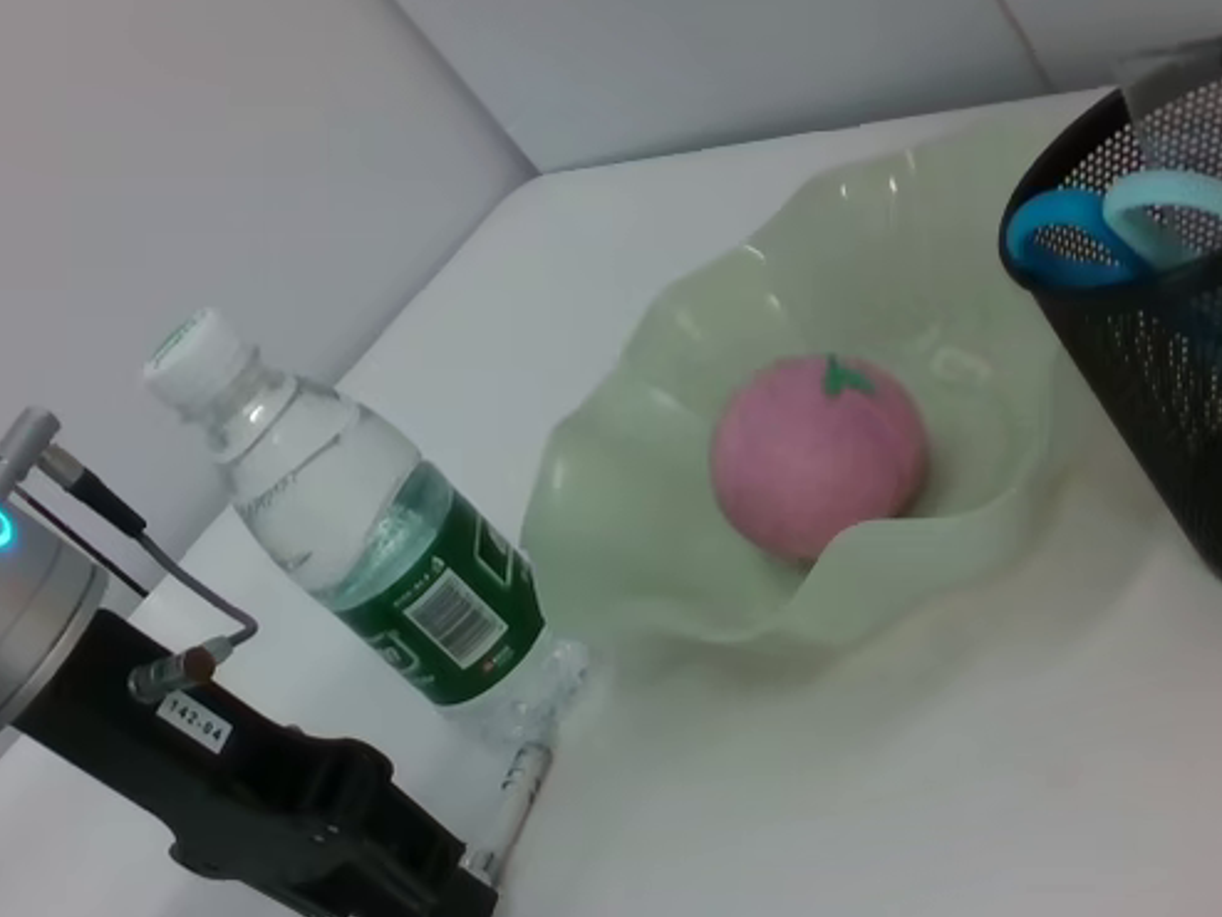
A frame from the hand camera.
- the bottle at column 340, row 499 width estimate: 0.06 m
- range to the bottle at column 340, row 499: 0.47 m
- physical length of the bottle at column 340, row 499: 0.18 m
